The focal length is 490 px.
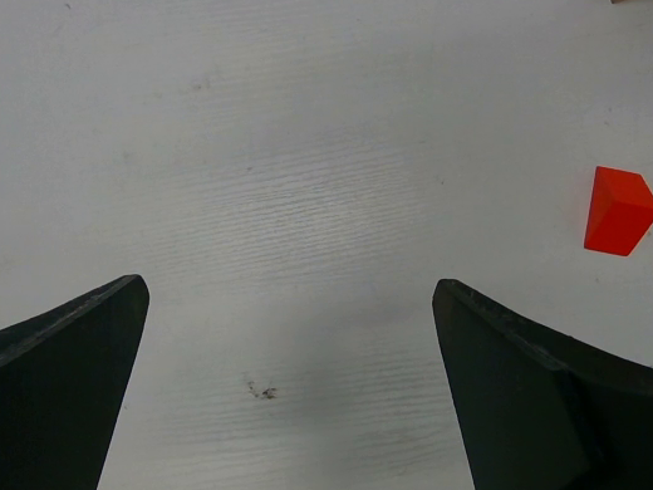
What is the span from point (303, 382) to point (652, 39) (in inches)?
11.14

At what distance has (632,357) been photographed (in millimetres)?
277

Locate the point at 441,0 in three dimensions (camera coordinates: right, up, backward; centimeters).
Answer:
(6.9, 14.6, -29.1)

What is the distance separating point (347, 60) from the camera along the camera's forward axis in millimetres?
290

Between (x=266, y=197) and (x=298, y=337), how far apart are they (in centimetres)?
8.3

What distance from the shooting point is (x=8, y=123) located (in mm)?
293

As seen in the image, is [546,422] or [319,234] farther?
[319,234]

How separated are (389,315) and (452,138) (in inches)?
4.27

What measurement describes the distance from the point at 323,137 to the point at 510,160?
10.9cm

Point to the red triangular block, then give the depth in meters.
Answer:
(620,212), 0.262 meters

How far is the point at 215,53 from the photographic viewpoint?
292 millimetres

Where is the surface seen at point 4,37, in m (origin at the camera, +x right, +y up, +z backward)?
(-0.204, 0.132, -0.296)

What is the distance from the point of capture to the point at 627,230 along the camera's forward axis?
0.879 feet

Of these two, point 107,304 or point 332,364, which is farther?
point 332,364

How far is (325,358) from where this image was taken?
0.281 metres

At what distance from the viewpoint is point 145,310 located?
0.152 meters

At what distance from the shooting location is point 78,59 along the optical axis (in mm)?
294
